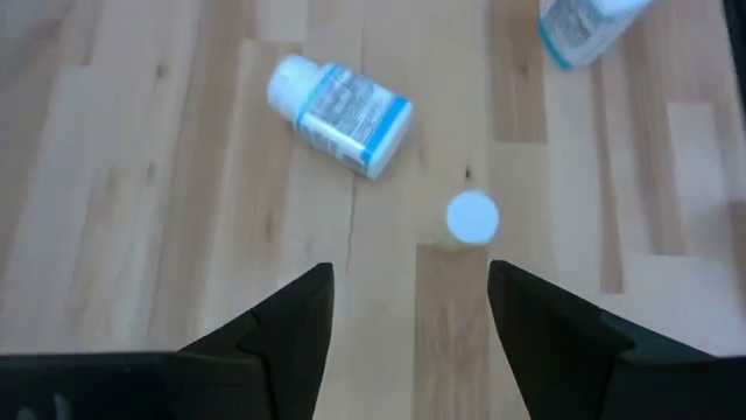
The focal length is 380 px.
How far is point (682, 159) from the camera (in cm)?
26.0
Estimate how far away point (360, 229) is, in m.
0.25
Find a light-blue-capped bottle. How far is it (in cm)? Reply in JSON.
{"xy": [581, 23], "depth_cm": 24.0}
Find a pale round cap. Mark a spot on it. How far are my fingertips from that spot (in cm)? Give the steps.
Where the fingertips would meet: pixel (411, 280), depth ≈ 11.0 cm
Pale round cap: pixel (472, 216), depth ≈ 18.8 cm
Ahead = object depth - fingertip depth = 18.8 - 11.0 = 7.8 cm
Right of the fingertips ≈ 3.8 cm
Down from the fingertips ≈ -1.8 cm
Total distance = sqrt(ahead^2 + right^2 + down^2) = sqrt(7.8^2 + 3.8^2 + (-1.8)^2) = 8.9 cm
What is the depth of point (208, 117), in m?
0.27
